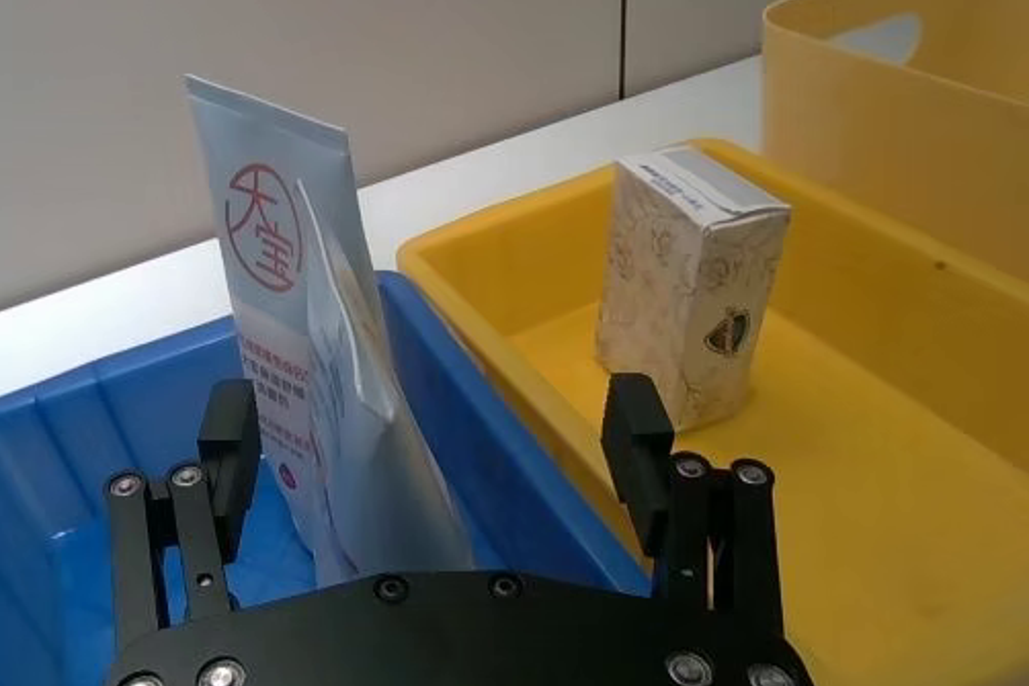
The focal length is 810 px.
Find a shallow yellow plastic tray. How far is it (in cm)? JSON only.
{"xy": [904, 416], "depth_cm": 32.2}
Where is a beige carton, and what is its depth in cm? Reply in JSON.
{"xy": [695, 232], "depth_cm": 27.6}
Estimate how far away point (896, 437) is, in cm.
31.4
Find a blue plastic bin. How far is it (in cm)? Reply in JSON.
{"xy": [25, 598], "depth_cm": 26.8}
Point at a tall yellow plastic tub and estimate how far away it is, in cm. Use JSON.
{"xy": [941, 140], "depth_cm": 31.7}
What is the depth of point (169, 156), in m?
0.491
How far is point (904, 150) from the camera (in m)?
0.334
